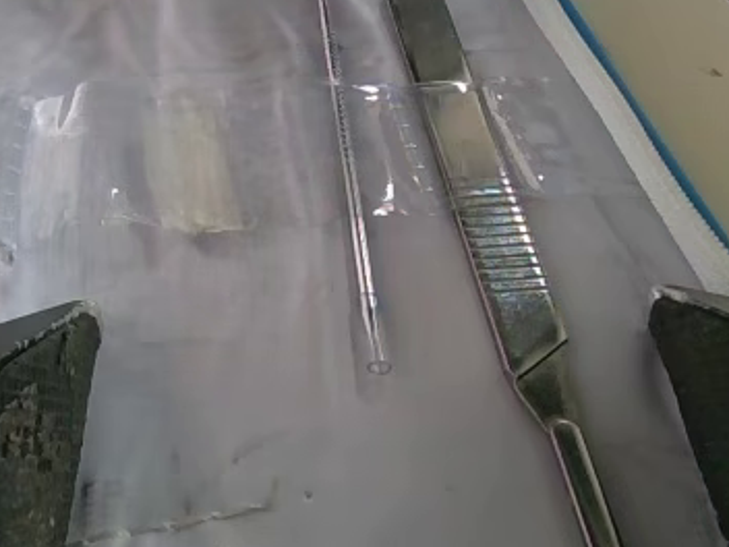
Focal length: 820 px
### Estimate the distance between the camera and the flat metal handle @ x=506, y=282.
10.8 centimeters

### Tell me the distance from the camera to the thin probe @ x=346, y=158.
12.5 centimeters

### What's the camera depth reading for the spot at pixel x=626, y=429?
9.8 centimeters

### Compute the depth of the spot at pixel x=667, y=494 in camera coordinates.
9.3 centimeters

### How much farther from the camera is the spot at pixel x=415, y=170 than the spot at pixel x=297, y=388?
2.5 centimeters

